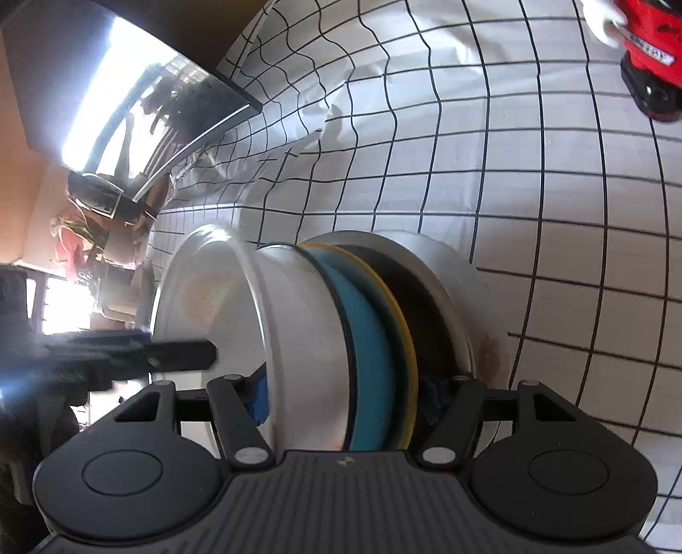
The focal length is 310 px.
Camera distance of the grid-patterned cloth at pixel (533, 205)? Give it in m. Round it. Somewhere near 0.18 m.
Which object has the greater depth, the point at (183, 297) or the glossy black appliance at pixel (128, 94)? That would be the glossy black appliance at pixel (128, 94).
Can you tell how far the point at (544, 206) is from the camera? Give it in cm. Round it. It's about 18 cm away.
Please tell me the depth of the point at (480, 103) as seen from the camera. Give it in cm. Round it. 22 cm.
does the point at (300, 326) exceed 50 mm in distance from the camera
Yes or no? Yes.
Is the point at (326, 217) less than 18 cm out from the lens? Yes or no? No.
